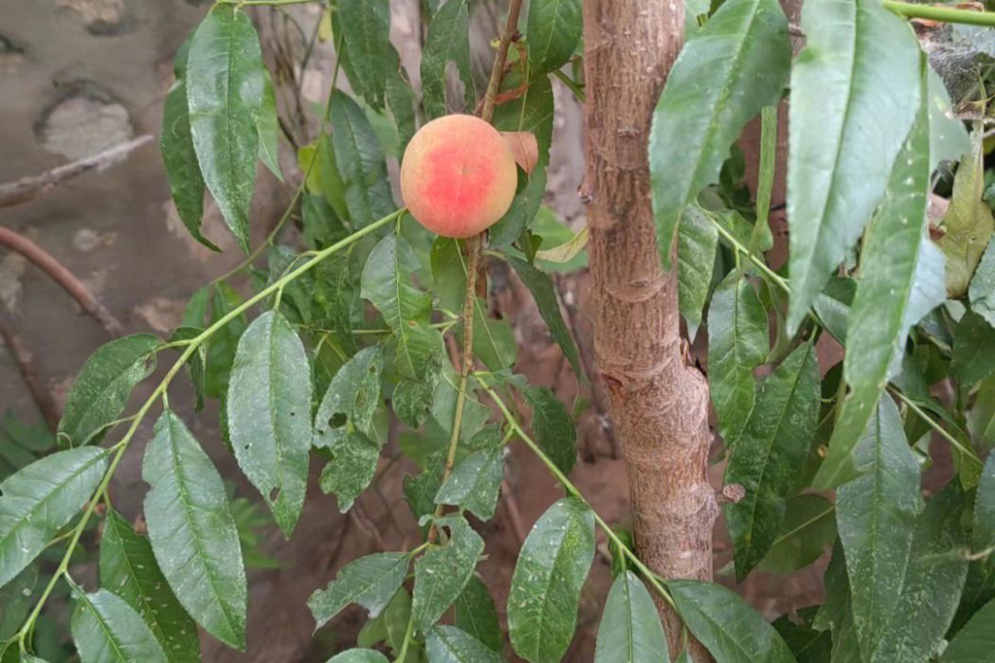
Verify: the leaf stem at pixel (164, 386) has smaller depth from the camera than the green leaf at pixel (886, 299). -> no
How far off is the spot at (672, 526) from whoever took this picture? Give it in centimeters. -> 58.4 cm
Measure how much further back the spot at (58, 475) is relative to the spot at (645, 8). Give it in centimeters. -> 8.0 cm
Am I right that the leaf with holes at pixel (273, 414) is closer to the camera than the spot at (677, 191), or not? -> no
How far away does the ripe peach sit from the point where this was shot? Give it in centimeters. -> 55.2 cm
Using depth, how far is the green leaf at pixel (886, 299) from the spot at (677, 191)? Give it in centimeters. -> 7.7 cm
